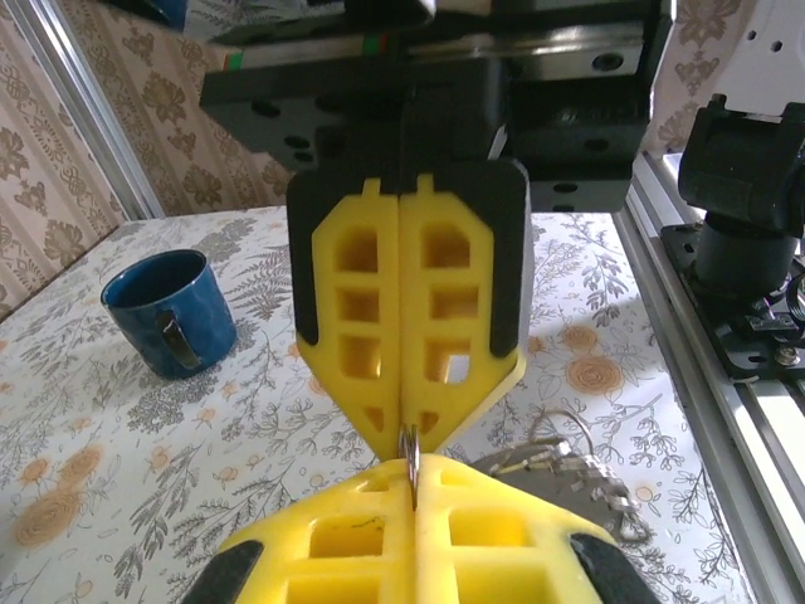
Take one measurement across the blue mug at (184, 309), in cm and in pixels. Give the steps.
Actual size ≈ 8.2 cm
Endpoints: (127, 338), (219, 292)
Apparent size = √((219 - 127)² + (338 - 292)²) = 103 px
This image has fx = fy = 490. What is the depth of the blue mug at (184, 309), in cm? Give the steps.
Distance = focal length · actual size / apparent size = 490 · 8.2 / 103 = 39.0 cm
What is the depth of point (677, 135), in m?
0.619
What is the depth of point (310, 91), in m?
0.105
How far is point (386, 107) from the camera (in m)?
0.107
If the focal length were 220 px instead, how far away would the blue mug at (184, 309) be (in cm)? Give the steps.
Distance = focal length · actual size / apparent size = 220 · 8.2 / 103 = 17.5 cm
